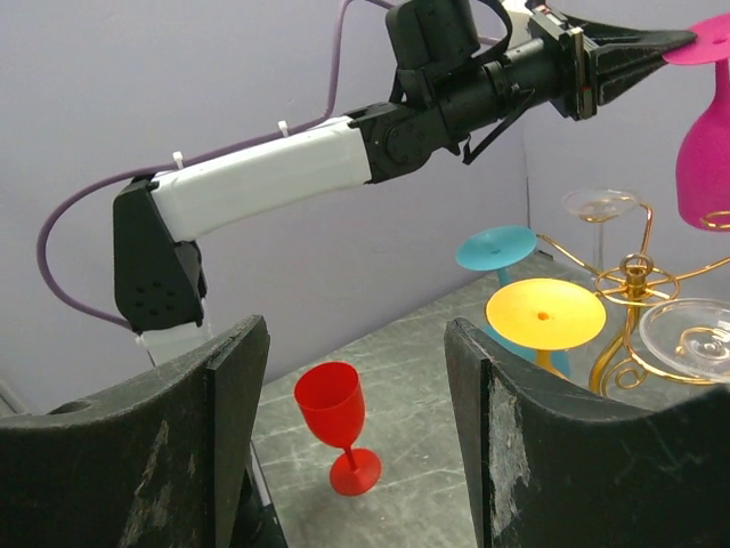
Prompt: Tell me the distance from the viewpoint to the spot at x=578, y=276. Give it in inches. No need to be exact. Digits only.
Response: 36

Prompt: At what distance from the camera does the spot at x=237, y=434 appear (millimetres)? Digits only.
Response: 117

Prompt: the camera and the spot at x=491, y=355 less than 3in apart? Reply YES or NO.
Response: NO.

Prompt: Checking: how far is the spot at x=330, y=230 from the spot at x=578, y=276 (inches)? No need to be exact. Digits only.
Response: 20

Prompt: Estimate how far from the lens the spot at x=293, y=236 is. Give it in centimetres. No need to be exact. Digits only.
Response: 78

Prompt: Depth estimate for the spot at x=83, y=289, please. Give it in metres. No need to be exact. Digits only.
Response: 0.67

